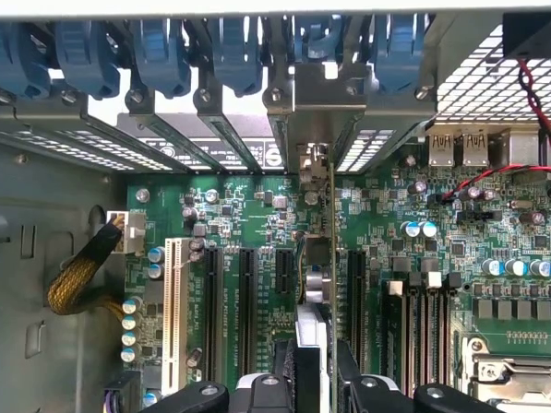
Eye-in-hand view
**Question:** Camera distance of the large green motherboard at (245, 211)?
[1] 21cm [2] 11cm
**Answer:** 1

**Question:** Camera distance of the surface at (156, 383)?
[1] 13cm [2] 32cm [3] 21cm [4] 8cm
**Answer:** 3

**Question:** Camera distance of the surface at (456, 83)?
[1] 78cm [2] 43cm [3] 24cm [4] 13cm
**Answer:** 4

